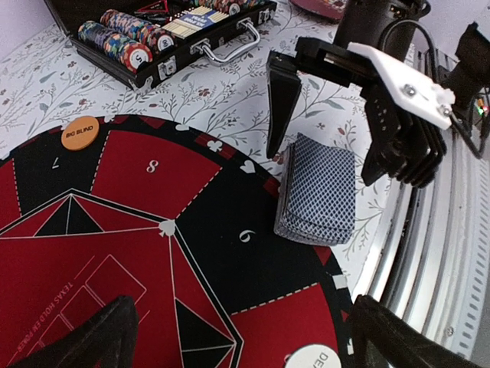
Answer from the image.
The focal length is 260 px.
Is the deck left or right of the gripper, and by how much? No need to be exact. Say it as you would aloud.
right by six centimetres
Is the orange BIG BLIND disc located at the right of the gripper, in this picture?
no
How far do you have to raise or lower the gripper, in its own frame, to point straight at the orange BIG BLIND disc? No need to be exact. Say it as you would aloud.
up by three centimetres
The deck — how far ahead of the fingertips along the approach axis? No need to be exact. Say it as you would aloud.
twelve centimetres
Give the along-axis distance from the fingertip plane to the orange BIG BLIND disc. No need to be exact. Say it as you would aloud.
eighteen centimetres
